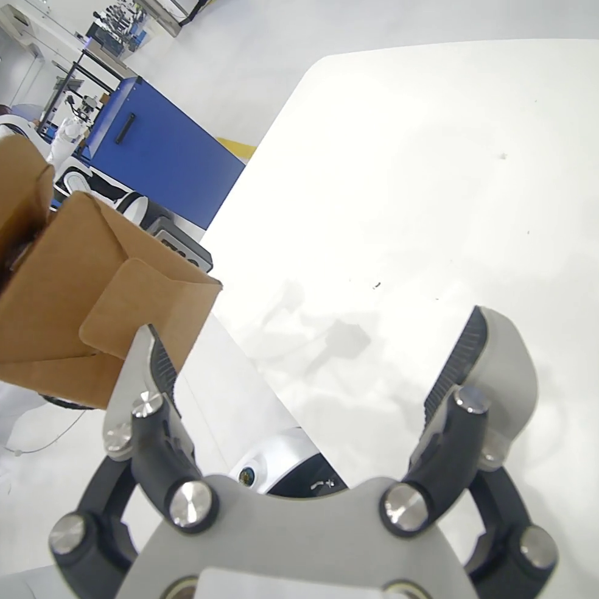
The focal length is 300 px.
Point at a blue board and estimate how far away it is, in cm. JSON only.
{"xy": [141, 141], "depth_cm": 116.8}
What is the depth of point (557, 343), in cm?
25.4
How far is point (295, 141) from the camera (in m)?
0.595
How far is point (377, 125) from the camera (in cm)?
47.2
